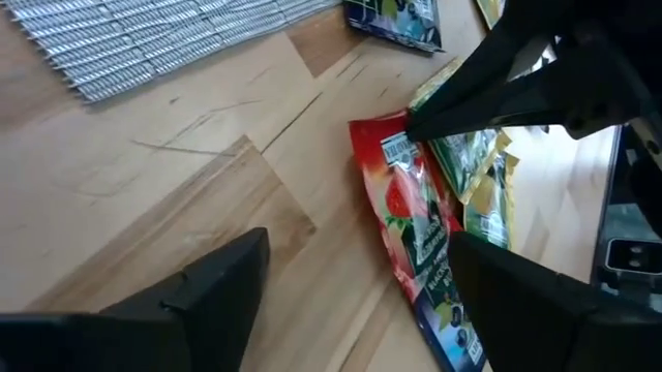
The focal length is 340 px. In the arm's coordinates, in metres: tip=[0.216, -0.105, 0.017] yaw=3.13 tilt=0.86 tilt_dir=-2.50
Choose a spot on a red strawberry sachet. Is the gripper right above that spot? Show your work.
Red strawberry sachet: at (414, 233)
Where the gripper would land: (323, 245)
Gap right in the image ~ 0.049 m
Gap up in the image ~ 0.004 m
Image right, in the arm's axes = (cos(yaw), sin(yaw)) = (cos(3.13), sin(3.13)) = (-1.000, 0.012)
Image up, in the arm's axes = (-sin(yaw), cos(yaw)) = (-0.012, -1.000)
Move = gap right * image right + gap up * image up = 0.049 * (-1.000, 0.012) + 0.004 * (-0.012, -1.000) = (-0.049, -0.003) m
Target = tip + move = (0.216, -0.105) + (-0.049, -0.003) = (0.167, -0.108) m
Length of the move = sqrt((-0.049)**2 + (-0.003)**2) = 0.049 m
Lined up (within 0.02 m)? 0.049 >= 0.02, so no
